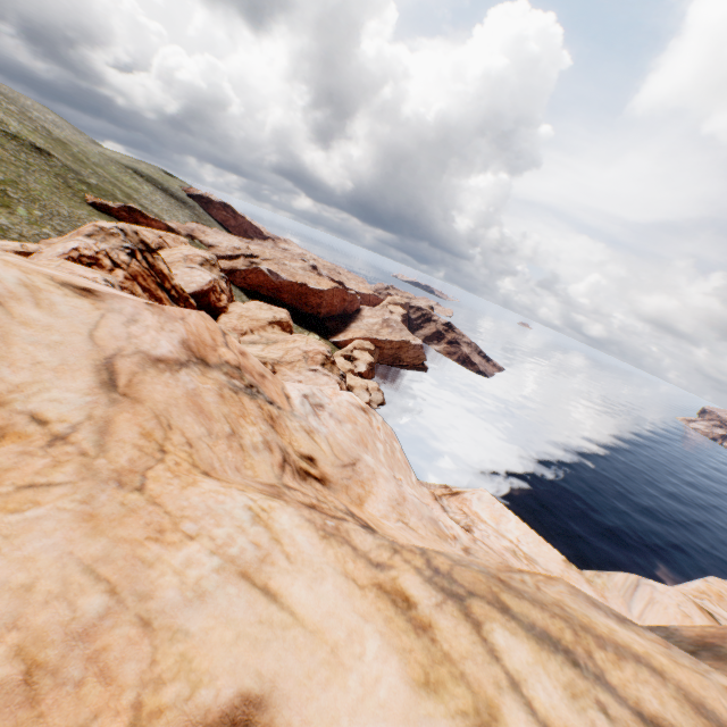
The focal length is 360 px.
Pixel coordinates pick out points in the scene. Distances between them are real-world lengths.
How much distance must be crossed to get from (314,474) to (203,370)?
11.8 feet

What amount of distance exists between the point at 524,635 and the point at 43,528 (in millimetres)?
6207

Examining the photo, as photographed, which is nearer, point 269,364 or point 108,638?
point 108,638

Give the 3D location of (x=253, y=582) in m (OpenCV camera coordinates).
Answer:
(-1.39, 2.78, 4.62)

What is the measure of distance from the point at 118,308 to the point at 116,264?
127 feet

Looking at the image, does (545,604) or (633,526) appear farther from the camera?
(633,526)

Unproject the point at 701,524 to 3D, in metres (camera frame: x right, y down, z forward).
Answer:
(67.46, 32.09, 72.56)

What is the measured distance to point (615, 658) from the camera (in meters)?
5.01

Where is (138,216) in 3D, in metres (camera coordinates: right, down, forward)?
(-39.93, -26.05, 64.38)

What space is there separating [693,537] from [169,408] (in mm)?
91490

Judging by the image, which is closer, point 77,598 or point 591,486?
point 77,598

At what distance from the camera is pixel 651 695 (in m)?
4.59

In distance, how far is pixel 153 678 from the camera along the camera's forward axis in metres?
3.28

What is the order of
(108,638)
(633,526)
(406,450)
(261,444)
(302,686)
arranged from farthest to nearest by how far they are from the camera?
(633,526) > (406,450) > (261,444) > (302,686) > (108,638)

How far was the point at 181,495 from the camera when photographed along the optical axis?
5.34 metres

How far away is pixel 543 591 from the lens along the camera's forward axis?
6.24 m

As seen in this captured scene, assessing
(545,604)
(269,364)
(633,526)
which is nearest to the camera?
(545,604)

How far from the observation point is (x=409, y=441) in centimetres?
5756

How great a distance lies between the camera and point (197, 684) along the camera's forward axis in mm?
3389

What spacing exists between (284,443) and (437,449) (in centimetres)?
5301

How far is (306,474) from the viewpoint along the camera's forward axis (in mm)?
8688

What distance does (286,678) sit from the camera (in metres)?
3.79

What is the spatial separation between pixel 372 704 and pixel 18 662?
3321 millimetres
